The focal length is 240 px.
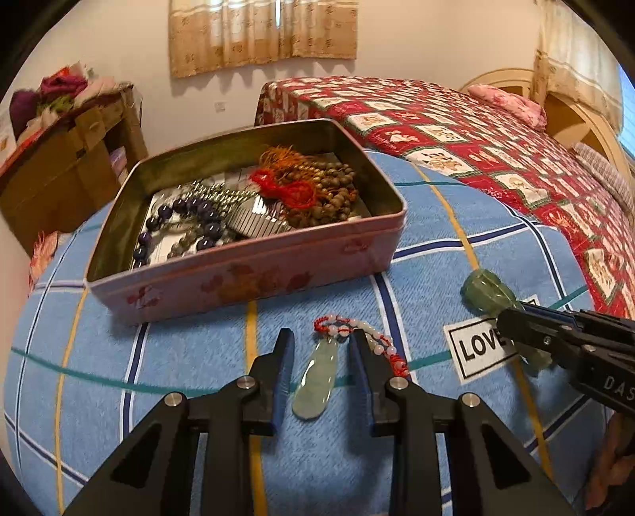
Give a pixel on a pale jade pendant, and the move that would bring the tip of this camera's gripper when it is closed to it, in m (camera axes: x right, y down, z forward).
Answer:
(316, 381), offset (-0.002, 0.017, -0.021)

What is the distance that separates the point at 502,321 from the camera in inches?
4.53

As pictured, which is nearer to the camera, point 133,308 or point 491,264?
point 133,308

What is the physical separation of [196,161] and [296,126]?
101mm

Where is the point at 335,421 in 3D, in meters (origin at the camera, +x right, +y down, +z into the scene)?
(0.007, 0.069, 0.099)

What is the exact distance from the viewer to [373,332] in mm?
126

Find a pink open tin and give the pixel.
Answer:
(246,278)

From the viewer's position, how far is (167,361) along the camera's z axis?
11.3 centimetres

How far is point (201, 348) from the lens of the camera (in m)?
0.120

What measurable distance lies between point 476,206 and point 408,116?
354mm

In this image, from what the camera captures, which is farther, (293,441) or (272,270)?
(272,270)

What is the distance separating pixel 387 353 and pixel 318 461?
0.065 m

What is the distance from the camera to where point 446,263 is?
0.154 metres

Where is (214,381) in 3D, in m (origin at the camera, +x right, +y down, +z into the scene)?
(-0.054, 0.056, 0.109)

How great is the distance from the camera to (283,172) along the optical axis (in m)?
0.177

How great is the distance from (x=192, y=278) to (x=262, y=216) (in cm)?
5.8

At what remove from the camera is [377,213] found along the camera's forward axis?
159 mm

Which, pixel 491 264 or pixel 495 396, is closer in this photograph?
pixel 495 396

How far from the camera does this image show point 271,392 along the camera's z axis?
0.075 m

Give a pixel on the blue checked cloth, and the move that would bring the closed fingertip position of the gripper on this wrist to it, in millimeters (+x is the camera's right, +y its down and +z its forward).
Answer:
(199,357), offset (-66, 11, -14)

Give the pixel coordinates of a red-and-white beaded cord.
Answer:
(349, 324)
